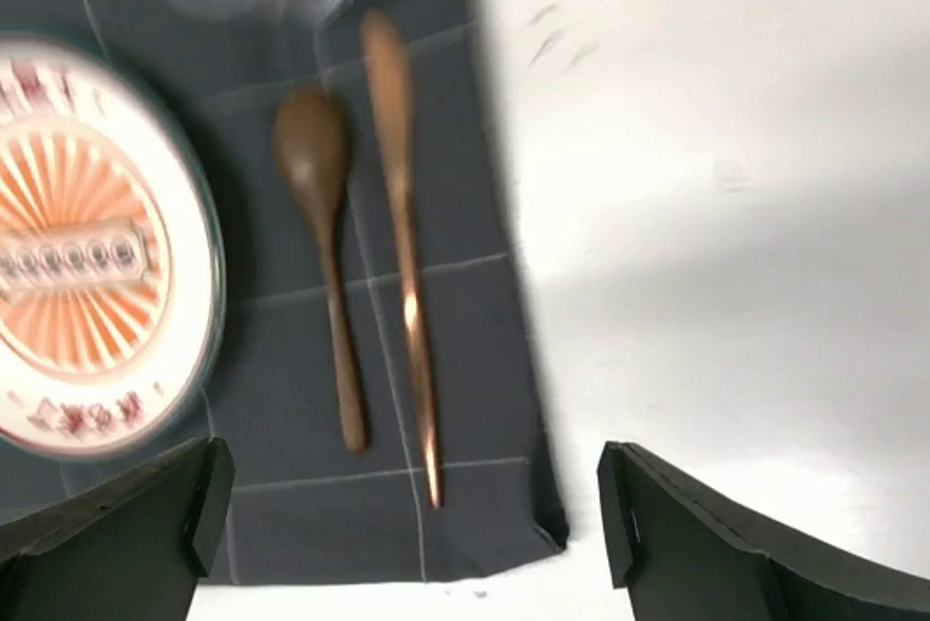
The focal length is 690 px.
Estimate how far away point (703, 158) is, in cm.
25.8
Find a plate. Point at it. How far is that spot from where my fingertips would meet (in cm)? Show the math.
Where the fingertips would meet: at (411, 457), depth ≈ 14.9 cm
Plate: at (51, 268), depth ≈ 33.8 cm
Ahead = object depth - fingertip depth = 33.8 - 14.9 = 18.9 cm
Right of the fingertips ≈ -18.6 cm
Down from the fingertips ≈ -6.9 cm
Straight-line distance = √(ahead² + right² + down²) = √(18.9² + (-18.6)² + (-6.9)²) = 27.4 cm
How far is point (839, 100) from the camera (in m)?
0.243
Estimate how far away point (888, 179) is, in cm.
24.4
